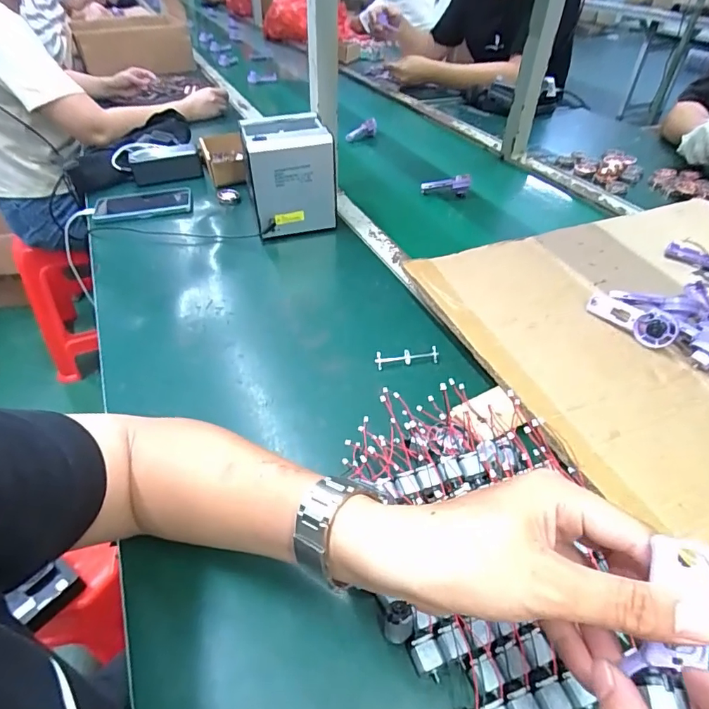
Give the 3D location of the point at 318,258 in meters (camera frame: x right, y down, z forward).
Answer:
(-0.057, -0.149, 0.719)

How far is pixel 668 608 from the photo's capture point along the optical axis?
204 mm

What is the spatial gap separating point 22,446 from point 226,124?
1.096 m

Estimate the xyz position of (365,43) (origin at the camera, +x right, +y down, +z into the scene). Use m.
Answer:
(0.047, -1.420, 2.137)

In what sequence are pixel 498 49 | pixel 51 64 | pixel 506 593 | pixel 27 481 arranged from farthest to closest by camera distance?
pixel 498 49
pixel 51 64
pixel 27 481
pixel 506 593

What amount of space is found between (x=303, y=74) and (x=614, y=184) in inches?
58.83

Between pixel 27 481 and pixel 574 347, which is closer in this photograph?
pixel 27 481

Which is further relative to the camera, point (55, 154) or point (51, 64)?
point (55, 154)

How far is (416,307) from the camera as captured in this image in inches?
23.99

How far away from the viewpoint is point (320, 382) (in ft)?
1.745

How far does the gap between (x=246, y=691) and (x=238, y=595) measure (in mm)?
62

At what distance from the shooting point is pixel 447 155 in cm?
119.8

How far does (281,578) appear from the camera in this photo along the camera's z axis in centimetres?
36.5

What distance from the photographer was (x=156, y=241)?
2.487 feet

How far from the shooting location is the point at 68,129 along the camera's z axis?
102.6 centimetres

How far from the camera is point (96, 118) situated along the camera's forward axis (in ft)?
3.289

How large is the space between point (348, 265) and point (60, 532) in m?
0.511

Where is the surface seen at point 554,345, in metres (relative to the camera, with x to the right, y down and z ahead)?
(0.224, -0.010, 0.532)

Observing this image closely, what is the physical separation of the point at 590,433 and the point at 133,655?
41.9 cm

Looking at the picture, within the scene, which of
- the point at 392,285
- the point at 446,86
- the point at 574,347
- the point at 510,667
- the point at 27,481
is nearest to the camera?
the point at 27,481

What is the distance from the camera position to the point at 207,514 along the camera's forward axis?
1.014 ft

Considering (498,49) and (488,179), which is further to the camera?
(498,49)

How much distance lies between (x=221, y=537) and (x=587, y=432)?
1.106 feet
